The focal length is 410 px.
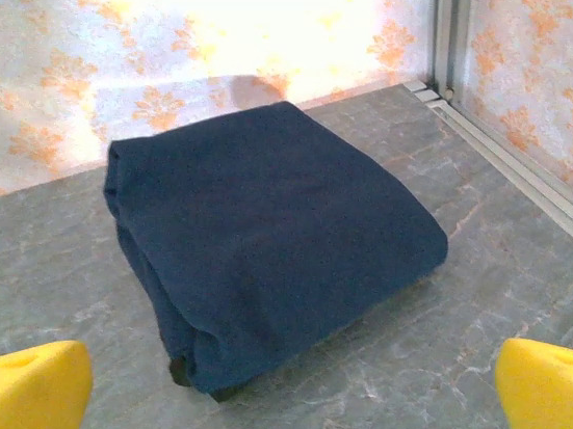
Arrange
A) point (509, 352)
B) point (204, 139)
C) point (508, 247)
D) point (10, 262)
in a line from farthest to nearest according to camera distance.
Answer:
point (10, 262) > point (204, 139) > point (508, 247) > point (509, 352)

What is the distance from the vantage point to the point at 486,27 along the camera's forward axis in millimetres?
410

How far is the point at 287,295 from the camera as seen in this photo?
0.716ft

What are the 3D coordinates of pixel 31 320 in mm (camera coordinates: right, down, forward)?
(-194, 81, 311)

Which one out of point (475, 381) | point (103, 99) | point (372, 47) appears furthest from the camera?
point (372, 47)

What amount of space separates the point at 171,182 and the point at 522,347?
0.251 m

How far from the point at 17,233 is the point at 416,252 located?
37.6cm

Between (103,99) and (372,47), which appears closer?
(103,99)

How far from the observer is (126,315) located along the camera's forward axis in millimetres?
297

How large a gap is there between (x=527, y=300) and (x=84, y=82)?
0.450 m

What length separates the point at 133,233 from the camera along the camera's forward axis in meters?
0.262

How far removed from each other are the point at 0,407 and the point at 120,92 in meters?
0.432

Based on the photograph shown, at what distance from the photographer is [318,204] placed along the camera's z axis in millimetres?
263

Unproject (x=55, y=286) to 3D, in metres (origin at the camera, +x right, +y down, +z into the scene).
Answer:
(-0.189, 0.059, 0.334)

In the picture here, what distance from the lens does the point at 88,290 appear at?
0.323 meters

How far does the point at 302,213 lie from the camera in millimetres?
260

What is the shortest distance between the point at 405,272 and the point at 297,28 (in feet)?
1.043

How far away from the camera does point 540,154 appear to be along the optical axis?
1.263 feet

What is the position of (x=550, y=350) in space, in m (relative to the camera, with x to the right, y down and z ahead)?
(0.054, 0.028, 0.082)

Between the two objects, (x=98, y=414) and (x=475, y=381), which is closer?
(x=475, y=381)

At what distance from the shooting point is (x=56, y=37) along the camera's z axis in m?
0.399

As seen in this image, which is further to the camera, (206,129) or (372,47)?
(372,47)

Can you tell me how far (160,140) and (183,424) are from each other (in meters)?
0.198
